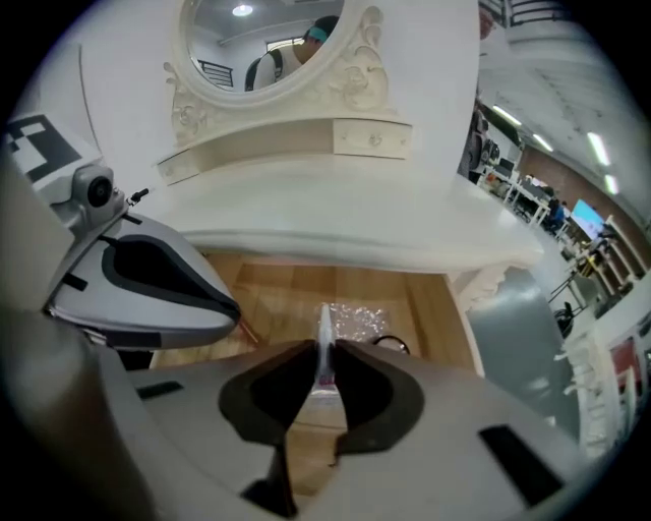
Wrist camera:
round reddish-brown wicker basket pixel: not found
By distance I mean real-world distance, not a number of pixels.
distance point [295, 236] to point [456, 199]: 21.2 cm
